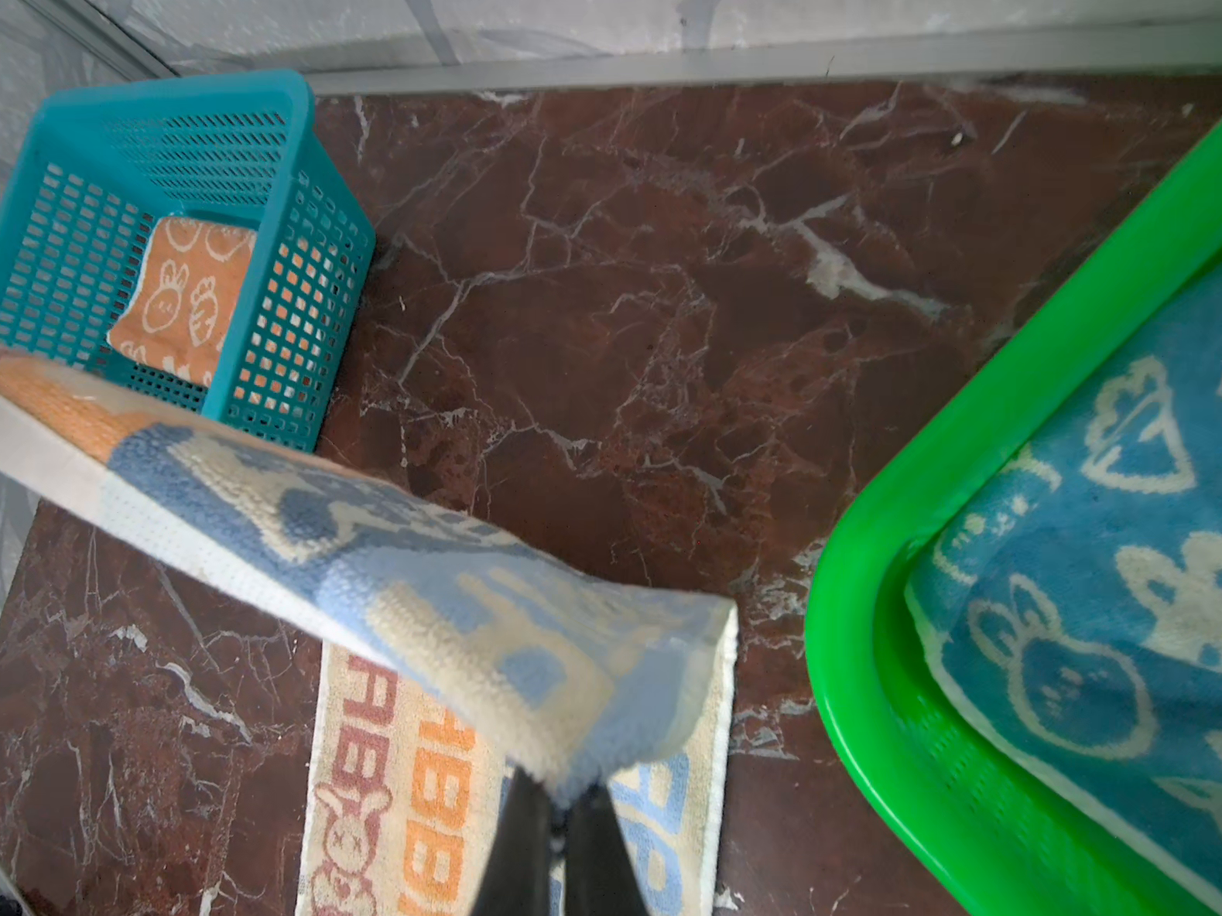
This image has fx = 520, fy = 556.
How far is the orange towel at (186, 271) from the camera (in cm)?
42.5
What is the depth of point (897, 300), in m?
0.258
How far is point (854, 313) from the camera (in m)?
0.264
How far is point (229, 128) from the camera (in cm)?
36.5
